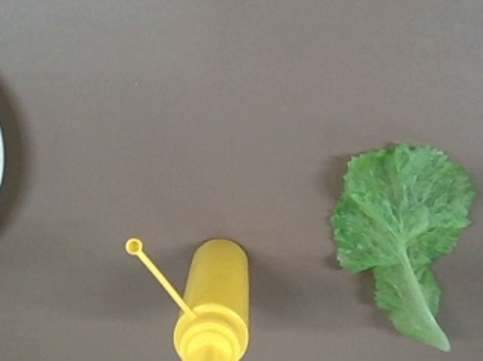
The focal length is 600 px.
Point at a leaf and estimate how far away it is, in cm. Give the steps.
Location: (403, 229)
Edges: (385, 311), (414, 146)
Span in pixels = √((414 − 385)² + (311 − 146)²) = 168 px
True span ≈ 14.0 cm
Depth = focal length × true span / span in pixels = 600 × 14.0 / 168 = 50.0 cm
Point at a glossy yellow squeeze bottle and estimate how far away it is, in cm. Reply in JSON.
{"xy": [213, 312], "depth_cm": 37.8}
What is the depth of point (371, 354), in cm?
53.0
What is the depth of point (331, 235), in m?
0.51
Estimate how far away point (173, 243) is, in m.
0.51
